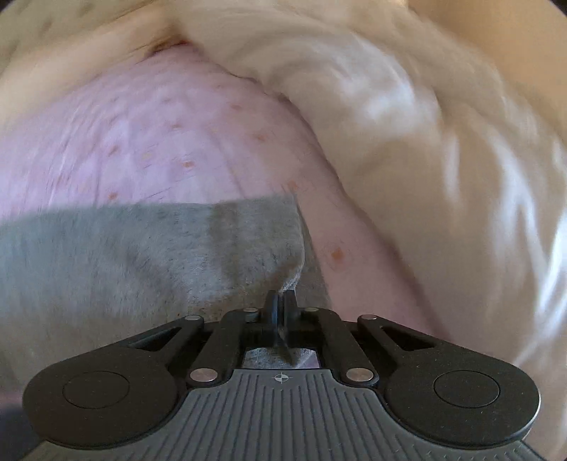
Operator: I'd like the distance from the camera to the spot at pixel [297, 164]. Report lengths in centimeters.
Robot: The spot at pixel [297, 164] sits about 23.0cm away.
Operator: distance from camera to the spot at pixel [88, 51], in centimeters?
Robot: 37.1cm, roughly.
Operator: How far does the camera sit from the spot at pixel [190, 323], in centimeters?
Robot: Maybe 8.4cm.
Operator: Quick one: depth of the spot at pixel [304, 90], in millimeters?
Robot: Roughly 277mm from the viewpoint.
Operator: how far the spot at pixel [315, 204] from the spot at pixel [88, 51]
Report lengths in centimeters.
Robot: They're about 63.9cm apart.
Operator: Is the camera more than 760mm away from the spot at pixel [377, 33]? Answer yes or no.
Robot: no
